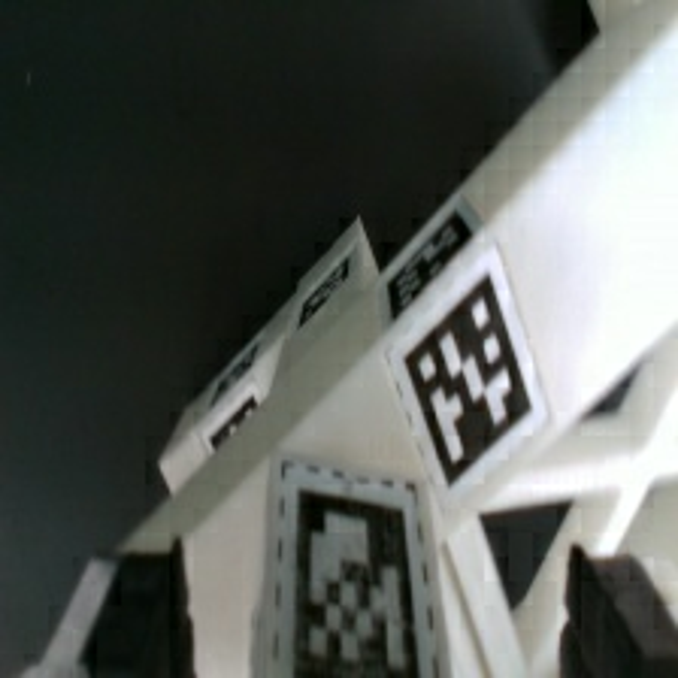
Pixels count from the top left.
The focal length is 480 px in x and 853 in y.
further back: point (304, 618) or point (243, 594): point (243, 594)
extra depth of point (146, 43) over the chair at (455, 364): 3 in
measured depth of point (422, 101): 7 in
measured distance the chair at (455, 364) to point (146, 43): 6 in
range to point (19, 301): 8 in
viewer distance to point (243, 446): 5 in
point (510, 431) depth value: 4 in
